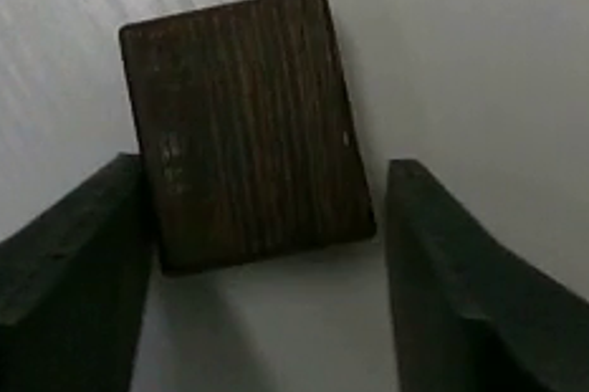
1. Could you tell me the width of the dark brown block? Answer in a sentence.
I'd estimate 1.1 inches.
